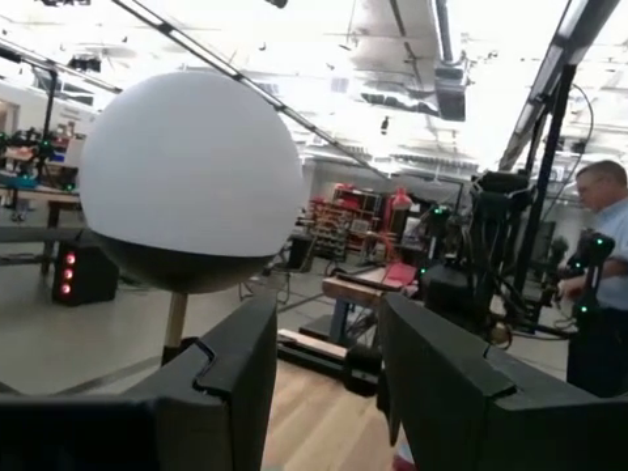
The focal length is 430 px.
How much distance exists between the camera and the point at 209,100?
33.8 centimetres

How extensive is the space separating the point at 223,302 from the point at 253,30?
10.179 feet

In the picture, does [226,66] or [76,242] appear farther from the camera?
[226,66]

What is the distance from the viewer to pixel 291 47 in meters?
4.99

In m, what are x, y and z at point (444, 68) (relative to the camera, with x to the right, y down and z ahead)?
(1.312, -1.684, 4.334)

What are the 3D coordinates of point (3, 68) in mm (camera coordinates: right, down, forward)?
(-3179, -1708, 4186)

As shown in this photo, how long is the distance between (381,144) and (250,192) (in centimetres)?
530.4

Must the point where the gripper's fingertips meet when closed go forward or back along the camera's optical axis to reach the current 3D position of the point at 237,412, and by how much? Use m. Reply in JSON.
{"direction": "back", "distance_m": 0.051}

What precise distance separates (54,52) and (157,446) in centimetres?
623.4

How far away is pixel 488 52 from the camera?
4.26m

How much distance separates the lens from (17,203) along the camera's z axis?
333.7 centimetres

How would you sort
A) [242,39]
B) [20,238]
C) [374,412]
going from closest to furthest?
1. [374,412]
2. [20,238]
3. [242,39]

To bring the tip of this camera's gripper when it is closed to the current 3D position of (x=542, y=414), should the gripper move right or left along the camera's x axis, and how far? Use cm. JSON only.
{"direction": "right", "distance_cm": 2.1}

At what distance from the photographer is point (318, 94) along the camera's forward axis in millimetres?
5409

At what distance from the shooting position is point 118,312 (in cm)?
365.1

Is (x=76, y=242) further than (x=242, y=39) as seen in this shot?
No

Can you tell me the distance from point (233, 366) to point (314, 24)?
501.0 centimetres

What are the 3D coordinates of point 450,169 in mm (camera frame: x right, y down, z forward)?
(1697, -821, 5350)

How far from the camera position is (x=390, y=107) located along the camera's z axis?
530.3 centimetres

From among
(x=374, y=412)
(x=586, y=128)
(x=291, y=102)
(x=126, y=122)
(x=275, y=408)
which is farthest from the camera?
(x=291, y=102)

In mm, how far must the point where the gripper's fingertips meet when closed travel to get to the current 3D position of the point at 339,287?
1835

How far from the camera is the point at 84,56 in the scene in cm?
506.5

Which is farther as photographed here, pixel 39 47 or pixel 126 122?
pixel 39 47

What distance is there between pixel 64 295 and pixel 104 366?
126.9cm

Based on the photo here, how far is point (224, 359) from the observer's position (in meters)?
0.07

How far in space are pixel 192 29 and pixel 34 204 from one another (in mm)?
2696

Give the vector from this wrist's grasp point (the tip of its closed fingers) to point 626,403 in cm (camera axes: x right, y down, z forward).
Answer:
(2.4, -0.4, -6.9)
